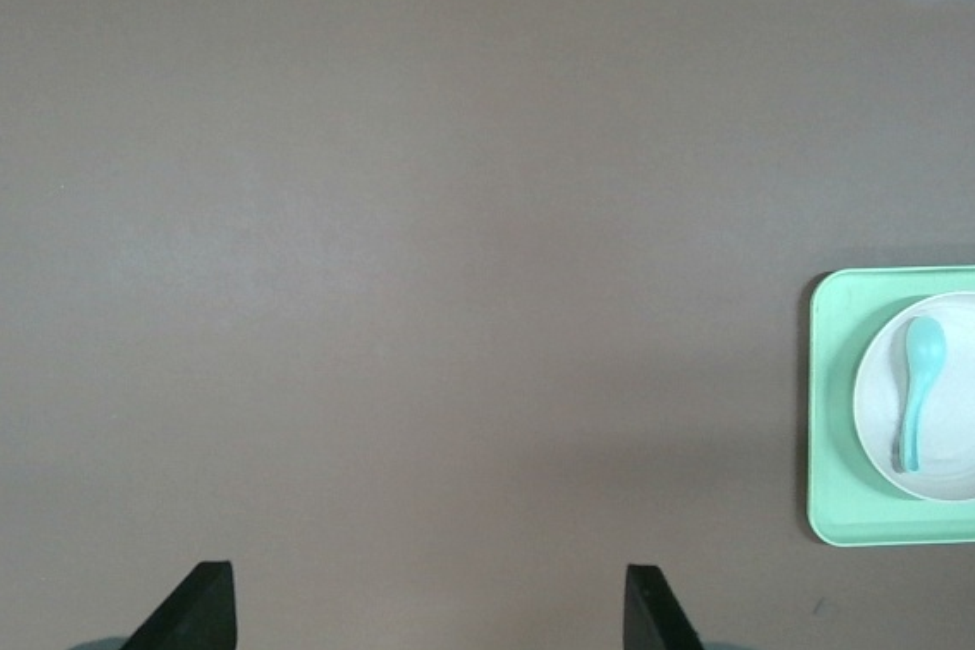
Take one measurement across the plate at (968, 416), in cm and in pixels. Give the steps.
Real span ≈ 19.3 cm
Opposite edges: (934, 296), (934, 499)
Span in the image = 499 − 296 = 203 px
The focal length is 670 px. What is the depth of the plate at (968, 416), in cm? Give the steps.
Depth = focal length × real span ÷ span in the image = 670 × 19.3 ÷ 203 = 63.7 cm
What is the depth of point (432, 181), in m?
0.617
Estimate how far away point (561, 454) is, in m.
0.639
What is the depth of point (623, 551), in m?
0.648
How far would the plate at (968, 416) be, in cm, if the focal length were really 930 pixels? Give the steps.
Depth = focal length × real span ÷ span in the image = 930 × 19.3 ÷ 203 = 88.4 cm
